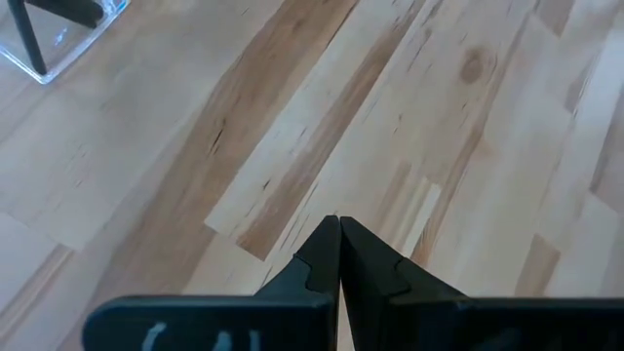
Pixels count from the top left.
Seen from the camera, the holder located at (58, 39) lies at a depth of 18.6 centimetres.
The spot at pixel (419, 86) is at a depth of 25.3 centimetres.
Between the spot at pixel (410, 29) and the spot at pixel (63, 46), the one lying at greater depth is the spot at pixel (410, 29).
